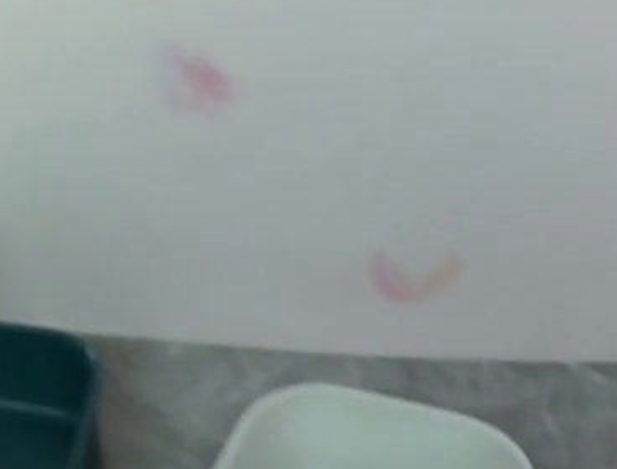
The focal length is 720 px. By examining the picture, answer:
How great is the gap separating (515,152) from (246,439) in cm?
25.0

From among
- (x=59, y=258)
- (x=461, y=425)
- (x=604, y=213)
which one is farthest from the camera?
(x=59, y=258)

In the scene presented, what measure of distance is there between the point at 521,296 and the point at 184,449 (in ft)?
0.87

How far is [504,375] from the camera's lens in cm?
52.4

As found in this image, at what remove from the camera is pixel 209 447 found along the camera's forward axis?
1.462 feet

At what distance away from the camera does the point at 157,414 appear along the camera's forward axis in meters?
0.47

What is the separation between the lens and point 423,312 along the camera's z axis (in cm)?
52.0

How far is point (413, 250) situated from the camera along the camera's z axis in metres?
0.49

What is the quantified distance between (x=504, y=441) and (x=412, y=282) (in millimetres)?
160

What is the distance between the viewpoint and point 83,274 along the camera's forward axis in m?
0.52

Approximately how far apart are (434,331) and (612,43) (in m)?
0.25

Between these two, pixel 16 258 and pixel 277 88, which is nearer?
pixel 277 88

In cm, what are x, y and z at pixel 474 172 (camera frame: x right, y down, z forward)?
(11.0, -4.1, 46.5)

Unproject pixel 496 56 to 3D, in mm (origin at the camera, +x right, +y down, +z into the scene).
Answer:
(115, -112, 426)

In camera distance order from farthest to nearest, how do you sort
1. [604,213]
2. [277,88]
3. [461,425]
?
[604,213], [277,88], [461,425]

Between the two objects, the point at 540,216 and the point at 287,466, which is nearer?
the point at 287,466

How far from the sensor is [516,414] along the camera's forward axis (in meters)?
0.49

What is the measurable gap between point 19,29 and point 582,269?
17.13 inches

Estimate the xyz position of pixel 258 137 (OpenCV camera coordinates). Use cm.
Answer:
(-3.3, -6.2, 46.0)

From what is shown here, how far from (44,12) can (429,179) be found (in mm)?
282

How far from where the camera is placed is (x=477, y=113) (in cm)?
44.4

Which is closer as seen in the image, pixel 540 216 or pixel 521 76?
pixel 521 76

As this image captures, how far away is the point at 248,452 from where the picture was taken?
1.229 feet
